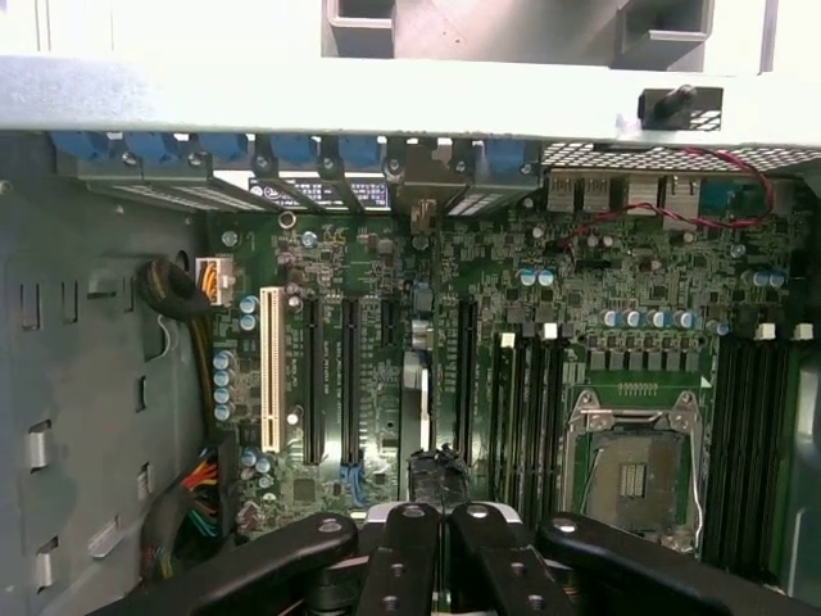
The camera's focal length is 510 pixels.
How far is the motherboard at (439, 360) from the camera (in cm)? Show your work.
Real size ≈ 27.2 cm
Edges: (214, 356), (719, 366)
Size in the image = √((719 - 214)² + (366 - 356)²) = 505 px
Depth = focal length · real size / size in the image = 510 · 27.2 / 505 = 27.5 cm
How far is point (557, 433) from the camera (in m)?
0.275
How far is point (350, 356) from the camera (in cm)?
26.8
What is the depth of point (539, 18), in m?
0.269
